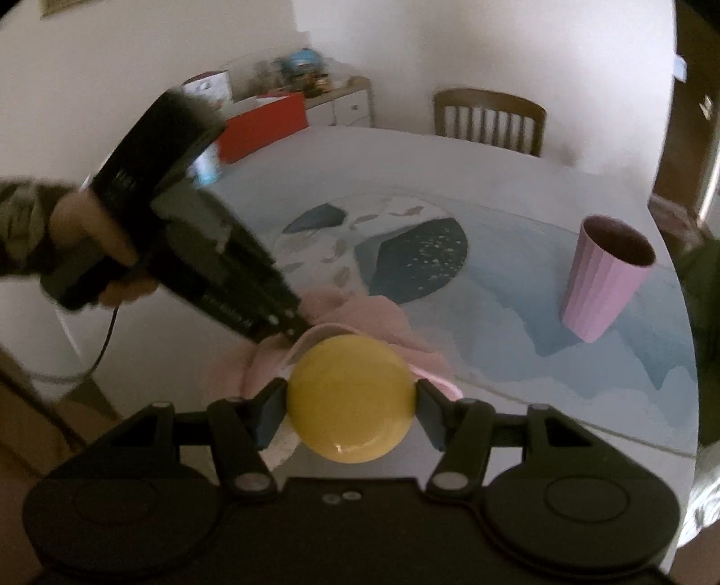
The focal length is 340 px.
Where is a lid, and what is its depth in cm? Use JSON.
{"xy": [351, 398], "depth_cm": 12.0}
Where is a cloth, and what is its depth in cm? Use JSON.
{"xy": [360, 315], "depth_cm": 23.6}
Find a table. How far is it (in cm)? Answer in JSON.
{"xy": [562, 189], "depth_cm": 49.3}
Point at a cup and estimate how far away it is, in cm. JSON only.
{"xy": [607, 279], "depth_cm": 21.6}
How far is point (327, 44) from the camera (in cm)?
121.4
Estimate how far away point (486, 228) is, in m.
0.42
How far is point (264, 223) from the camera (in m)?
0.48
